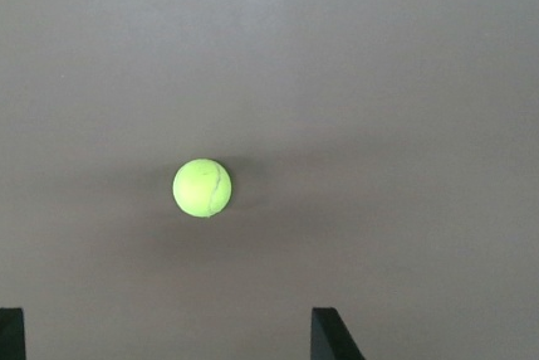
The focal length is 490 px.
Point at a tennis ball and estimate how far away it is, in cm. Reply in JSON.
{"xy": [202, 188], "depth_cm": 53.4}
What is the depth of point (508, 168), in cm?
56.7
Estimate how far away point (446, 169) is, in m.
0.57
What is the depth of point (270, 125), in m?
0.57
